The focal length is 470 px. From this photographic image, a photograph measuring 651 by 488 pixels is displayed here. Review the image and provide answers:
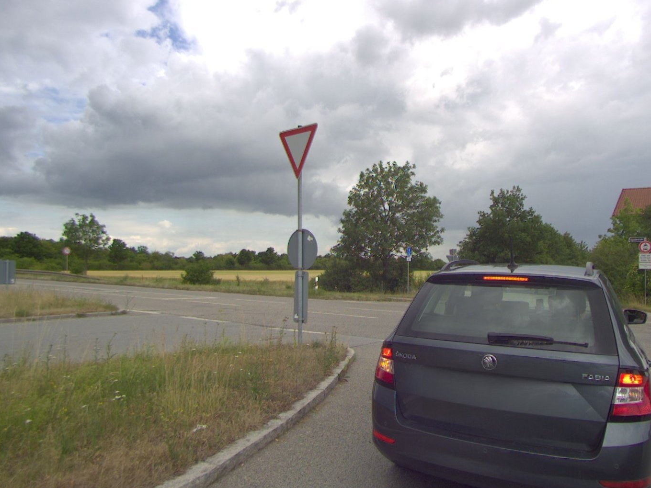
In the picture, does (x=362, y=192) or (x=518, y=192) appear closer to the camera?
(x=362, y=192)

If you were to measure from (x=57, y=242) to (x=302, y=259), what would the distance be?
5184 centimetres

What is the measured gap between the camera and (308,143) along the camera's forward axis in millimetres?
6848

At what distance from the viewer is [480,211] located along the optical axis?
44.9 metres

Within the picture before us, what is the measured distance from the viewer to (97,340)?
326 inches

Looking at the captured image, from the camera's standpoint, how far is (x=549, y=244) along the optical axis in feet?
202

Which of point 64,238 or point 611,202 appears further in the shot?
point 64,238

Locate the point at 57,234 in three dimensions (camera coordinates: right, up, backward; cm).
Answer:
(-2662, 84, -4894)

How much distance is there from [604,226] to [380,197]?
17.9 meters

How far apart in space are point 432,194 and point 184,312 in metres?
22.6

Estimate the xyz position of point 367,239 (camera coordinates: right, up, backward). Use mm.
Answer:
(2678, 295, -29217)

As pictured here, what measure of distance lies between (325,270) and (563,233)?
50.2 m

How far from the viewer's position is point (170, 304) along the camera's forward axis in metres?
15.2

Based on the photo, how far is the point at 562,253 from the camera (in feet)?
210

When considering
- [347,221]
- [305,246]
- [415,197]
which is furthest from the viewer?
[415,197]

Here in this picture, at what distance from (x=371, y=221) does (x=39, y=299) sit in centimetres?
1986

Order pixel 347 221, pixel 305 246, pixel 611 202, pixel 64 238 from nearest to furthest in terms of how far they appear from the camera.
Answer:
pixel 305 246
pixel 347 221
pixel 611 202
pixel 64 238

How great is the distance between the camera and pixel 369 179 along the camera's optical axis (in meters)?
30.9

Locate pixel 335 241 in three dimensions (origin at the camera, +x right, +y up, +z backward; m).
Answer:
(0.68, 0.18, -30.58)

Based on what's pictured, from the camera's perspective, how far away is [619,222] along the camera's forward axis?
33258 millimetres

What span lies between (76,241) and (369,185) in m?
34.8

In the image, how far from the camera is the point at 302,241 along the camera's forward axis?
23.3 ft

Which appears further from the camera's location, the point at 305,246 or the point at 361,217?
the point at 361,217
